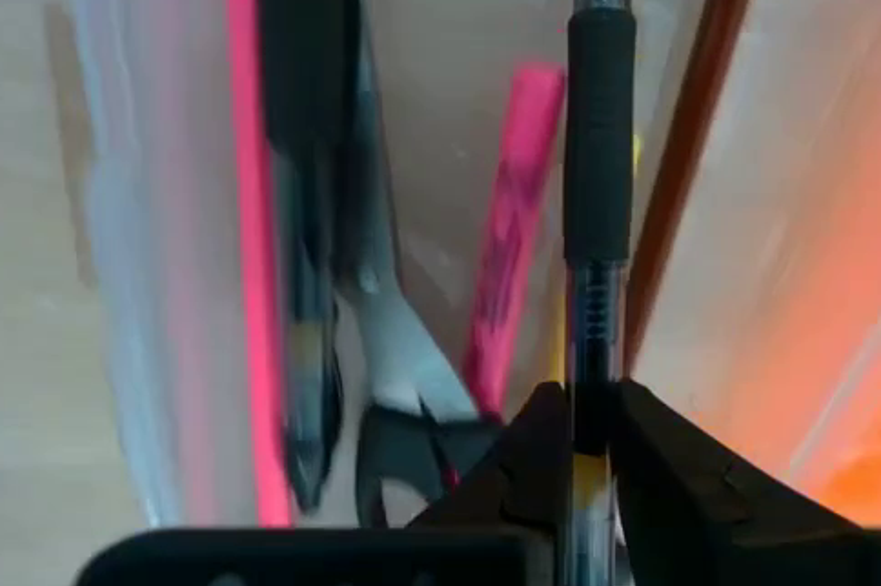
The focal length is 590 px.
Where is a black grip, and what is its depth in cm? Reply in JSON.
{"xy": [603, 28], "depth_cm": 8.4}
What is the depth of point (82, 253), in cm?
10.2
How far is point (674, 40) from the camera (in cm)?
11.6
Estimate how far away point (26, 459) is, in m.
0.12
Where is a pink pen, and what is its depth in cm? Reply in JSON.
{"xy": [537, 82], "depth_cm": 10.8}
